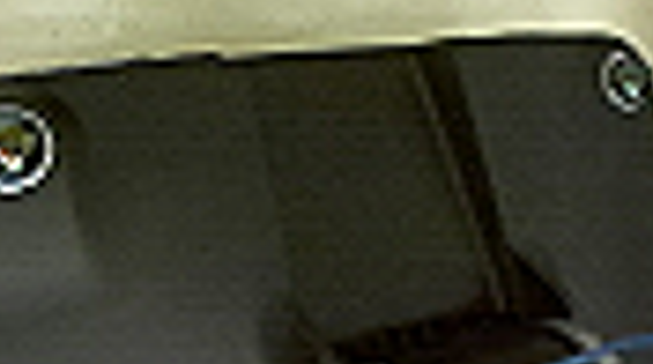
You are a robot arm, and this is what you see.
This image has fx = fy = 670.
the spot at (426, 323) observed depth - 532 millimetres
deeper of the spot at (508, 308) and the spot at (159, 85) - The spot at (508, 308)
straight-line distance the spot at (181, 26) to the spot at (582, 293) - 518 millimetres
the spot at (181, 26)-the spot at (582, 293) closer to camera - The spot at (582, 293)
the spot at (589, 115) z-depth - 626 millimetres
